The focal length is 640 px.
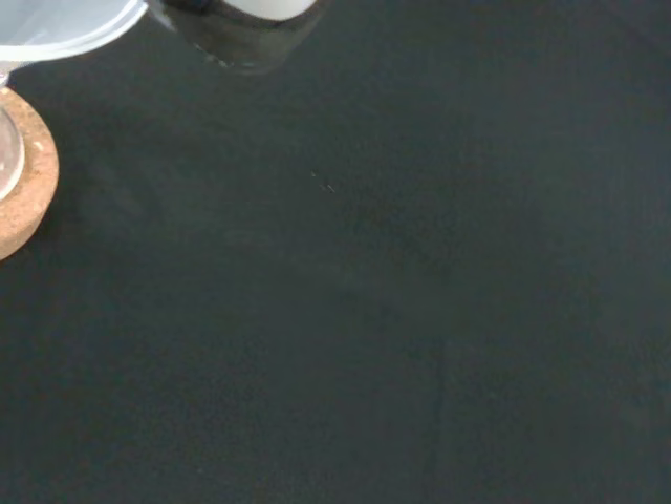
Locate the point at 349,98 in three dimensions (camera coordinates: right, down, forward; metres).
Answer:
(0.008, -0.105, 0.433)

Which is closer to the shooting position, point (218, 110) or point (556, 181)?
point (218, 110)

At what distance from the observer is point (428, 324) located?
16.11 inches

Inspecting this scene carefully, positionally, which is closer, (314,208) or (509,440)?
(314,208)

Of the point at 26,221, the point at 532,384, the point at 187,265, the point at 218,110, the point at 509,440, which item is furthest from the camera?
the point at 532,384

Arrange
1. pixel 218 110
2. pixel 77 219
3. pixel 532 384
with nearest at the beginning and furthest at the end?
pixel 77 219 → pixel 218 110 → pixel 532 384

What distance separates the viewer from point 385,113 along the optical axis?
44.8cm

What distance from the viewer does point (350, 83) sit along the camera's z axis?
437 mm

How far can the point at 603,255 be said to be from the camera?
21.30 inches

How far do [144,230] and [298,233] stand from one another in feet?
0.297

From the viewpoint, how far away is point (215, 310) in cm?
33.1

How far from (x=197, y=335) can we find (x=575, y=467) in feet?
0.930

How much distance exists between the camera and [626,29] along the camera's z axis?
696 mm

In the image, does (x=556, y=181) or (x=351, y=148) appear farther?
(x=556, y=181)

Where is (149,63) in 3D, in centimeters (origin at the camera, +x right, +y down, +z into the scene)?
(-10.4, -10.4, 35.4)

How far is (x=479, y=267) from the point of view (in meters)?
0.453

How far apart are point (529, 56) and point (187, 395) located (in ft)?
1.420

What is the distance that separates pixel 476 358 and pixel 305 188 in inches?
6.28

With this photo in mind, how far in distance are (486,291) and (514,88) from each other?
196 mm

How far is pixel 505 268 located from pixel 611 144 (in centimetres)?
22.3

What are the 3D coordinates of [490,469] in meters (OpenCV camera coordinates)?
(0.094, 0.135, 0.400)

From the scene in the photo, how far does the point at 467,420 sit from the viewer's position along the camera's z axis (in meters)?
0.403

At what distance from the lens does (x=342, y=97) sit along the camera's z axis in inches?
16.90
